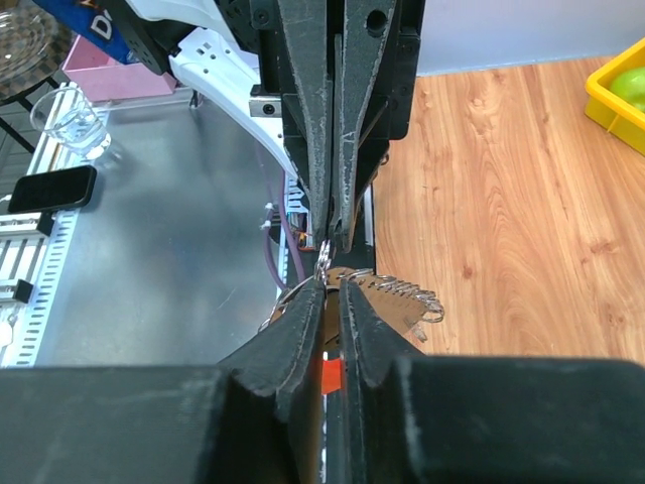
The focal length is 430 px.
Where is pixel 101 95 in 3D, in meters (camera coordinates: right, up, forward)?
(-0.398, 0.264, 0.781)

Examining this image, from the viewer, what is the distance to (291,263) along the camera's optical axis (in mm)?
587

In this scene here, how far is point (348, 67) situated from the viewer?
0.151 m

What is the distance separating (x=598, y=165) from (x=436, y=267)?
0.872 feet

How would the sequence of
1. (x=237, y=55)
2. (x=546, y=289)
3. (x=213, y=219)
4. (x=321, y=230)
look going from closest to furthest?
(x=321, y=230), (x=237, y=55), (x=546, y=289), (x=213, y=219)

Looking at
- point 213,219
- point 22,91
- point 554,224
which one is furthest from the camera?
point 22,91

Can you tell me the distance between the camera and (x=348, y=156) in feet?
0.493

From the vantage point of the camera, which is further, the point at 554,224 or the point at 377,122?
the point at 554,224

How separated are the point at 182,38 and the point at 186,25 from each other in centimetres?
1.5

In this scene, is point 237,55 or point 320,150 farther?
point 237,55

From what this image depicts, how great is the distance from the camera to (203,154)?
70.3 cm

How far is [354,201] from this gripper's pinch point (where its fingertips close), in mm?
38

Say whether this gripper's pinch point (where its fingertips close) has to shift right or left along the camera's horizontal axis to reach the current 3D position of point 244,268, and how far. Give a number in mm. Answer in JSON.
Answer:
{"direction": "left", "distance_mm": 105}

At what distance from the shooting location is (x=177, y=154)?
0.712m

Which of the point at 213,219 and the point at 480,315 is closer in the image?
the point at 480,315

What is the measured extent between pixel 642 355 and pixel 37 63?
1406 millimetres

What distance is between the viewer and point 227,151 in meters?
0.697

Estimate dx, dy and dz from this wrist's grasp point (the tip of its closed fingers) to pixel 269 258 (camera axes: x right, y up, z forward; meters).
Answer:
(-0.069, -0.005, 0.443)

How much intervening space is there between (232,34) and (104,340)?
455 mm

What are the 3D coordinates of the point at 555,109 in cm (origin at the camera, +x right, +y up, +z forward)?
(34.5, 19.6, 62.6)

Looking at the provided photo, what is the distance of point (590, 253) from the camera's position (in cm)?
52.6

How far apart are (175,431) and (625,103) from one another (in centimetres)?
67.2

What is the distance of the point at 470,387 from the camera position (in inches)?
1.28

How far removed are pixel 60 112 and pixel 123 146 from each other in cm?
14.9

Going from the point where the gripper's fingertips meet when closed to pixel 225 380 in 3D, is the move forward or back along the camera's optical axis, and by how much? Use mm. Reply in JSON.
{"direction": "back", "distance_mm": 111}

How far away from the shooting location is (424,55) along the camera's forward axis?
0.727 m

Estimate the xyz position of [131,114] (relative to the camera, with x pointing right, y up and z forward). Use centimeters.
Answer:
(-34.0, 22.7, 77.3)
